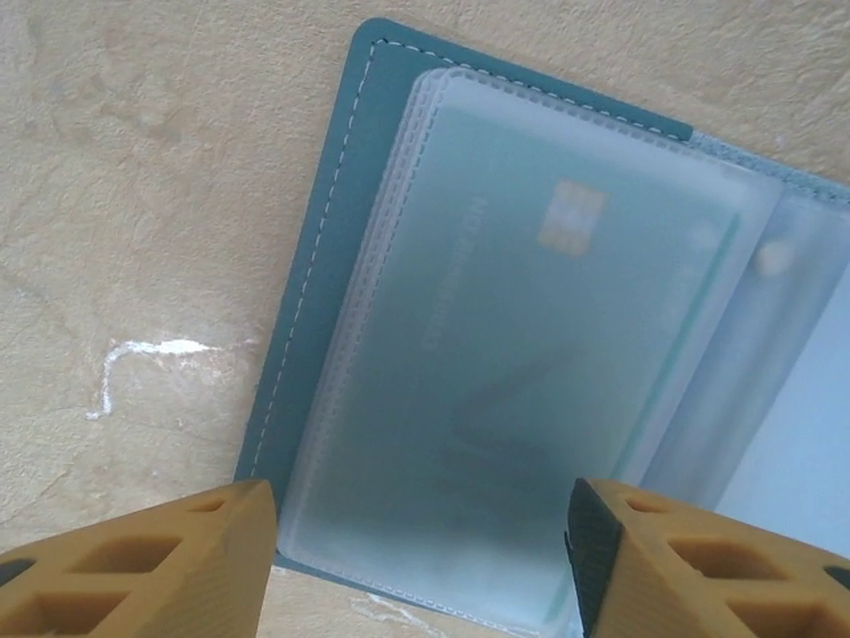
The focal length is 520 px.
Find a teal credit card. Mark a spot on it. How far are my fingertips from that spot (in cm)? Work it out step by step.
Where the fingertips would meet: at (425, 504), depth ≈ 9.4 cm
Teal credit card: at (555, 253), depth ≈ 9.0 cm
Forward = object depth - fingertip depth = 9.0 - 9.4 = -0.4 cm
Right of the fingertips ≈ 2.2 cm
Down from the fingertips ≈ -4.5 cm
Distance = √(forward² + right² + down²) = √((-0.4)² + 2.2² + (-4.5)²) = 5.0 cm
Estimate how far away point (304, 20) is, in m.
0.09
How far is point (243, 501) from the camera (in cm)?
8.1
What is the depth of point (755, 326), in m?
0.10
